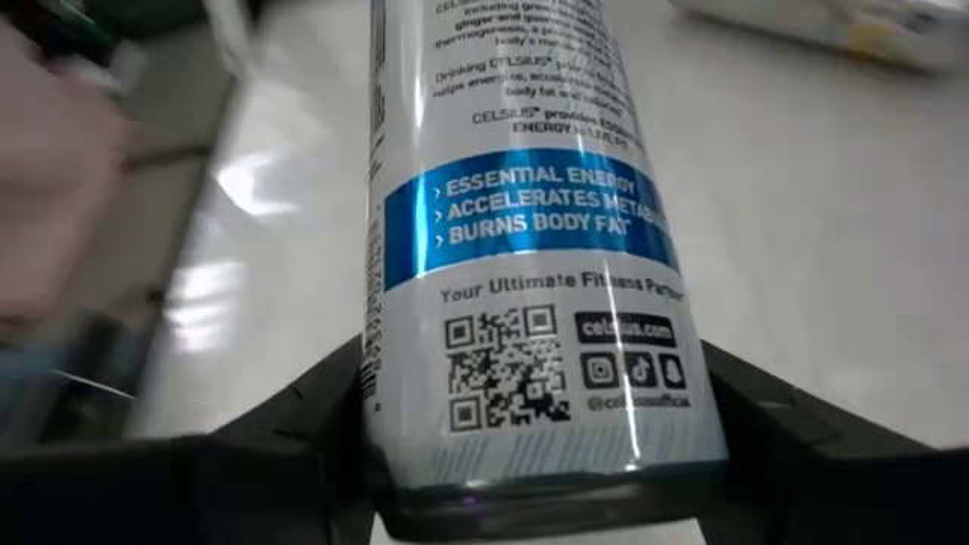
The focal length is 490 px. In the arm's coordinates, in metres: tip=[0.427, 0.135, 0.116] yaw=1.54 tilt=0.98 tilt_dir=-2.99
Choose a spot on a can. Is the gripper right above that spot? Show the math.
Can: pixel (542, 421)
Where the gripper would land: (528, 353)
Gap right in the image ~ 0.009 m
Gap up in the image ~ -0.028 m
Image right, in the arm's axes = (cos(yaw), sin(yaw)) = (cos(1.54), sin(1.54)) = (0.031, 1.000)
Image up, in the arm's axes = (-sin(yaw), cos(yaw)) = (-1.000, 0.031)
Move = gap right * image right + gap up * image up = 0.009 * (0.031, 1.000) + (-0.028) * (-1.000, 0.031) = (0.028, 0.008) m
New position = tip + move = (0.427, 0.135) + (0.028, 0.008) = (0.455, 0.143) m
Distance to move = sqrt(0.028**2 + 0.008**2) = 0.029 m
Lined up (within 0.02 m)? 0.029 >= 0.02, so no
